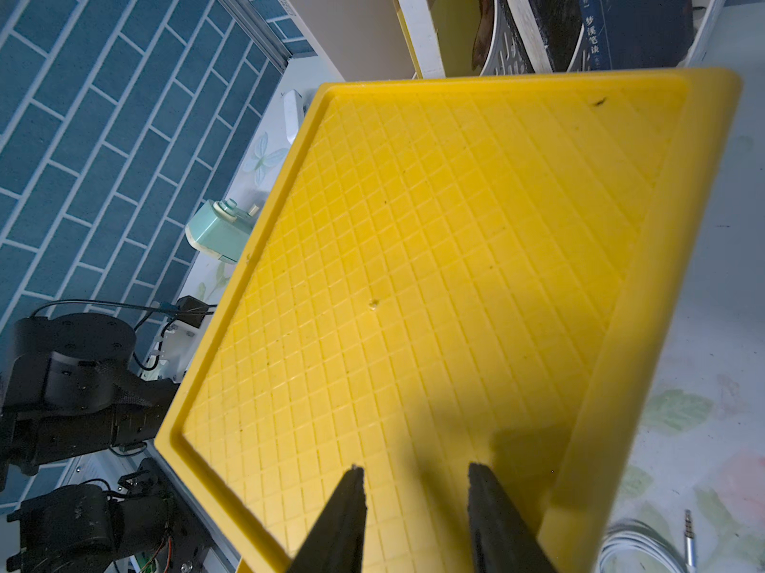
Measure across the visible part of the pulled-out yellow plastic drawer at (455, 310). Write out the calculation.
Real size ≈ 17.7 cm
Opposite edges: (247, 246), (651, 371)
Size in the image = √((651 − 247)² + (371 − 246)²) = 423 px
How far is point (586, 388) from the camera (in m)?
0.092
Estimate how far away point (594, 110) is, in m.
0.113
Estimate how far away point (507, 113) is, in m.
0.129
